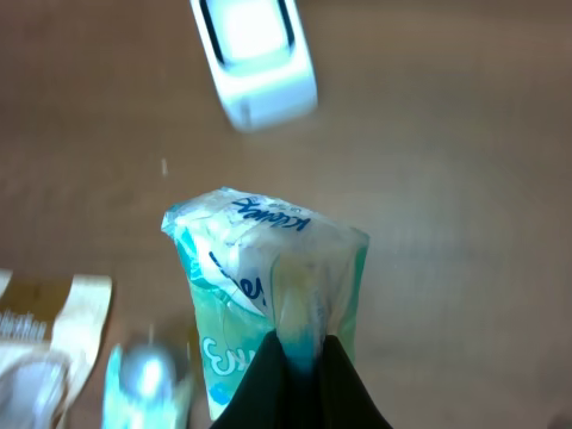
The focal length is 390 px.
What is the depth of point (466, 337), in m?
0.338
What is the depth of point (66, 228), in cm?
39.6
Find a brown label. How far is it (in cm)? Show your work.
Position in the image: (20, 319)
Endpoints: (25, 341), (29, 279)
Apparent size = √((29 - 25)² + (341 - 279)²) = 62 px
Real size ≈ 6.2 cm
Distance = focal length × real size / apparent size = 390 × 6.2 / 62 = 39.0 cm
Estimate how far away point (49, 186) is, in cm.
40.7
